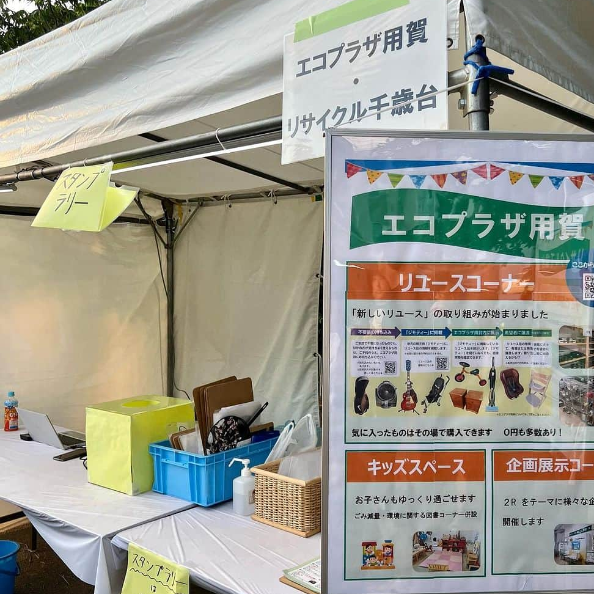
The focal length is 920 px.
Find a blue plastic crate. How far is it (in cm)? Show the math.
Position in the image: (202, 471)
Edge pixels: (154, 478), (265, 459)
Apparent span = sqrt((265 - 154)^2 + (478 - 459)^2) = 113 px
True span ≈ 36.6 cm
Depth = focal length * true span / apparent span = 920 * 36.6 / 113 = 298.0 cm
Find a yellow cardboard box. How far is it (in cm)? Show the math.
Position in the image: (129, 439)
Edge pixels: (90, 482), (170, 397)
Apparent span = sqrt((170 - 90)^2 + (482 - 397)^2) = 117 px
True span ≈ 39.9 cm
Depth = focal length * true span / apparent span = 920 * 39.9 / 117 = 313.7 cm
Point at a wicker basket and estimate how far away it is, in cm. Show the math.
Position in the image: (286, 501)
Edge pixels: (252, 471), (320, 528)
Apparent span = sqrt((320 - 252)^2 + (528 - 471)^2) = 89 px
True span ≈ 26.9 cm
Depth = focal length * true span / apparent span = 920 * 26.9 / 89 = 278.1 cm
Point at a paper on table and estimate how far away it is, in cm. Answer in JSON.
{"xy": [156, 591], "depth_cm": 252.6}
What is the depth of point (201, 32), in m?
2.469
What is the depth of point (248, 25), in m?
2.355
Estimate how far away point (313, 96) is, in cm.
216.5
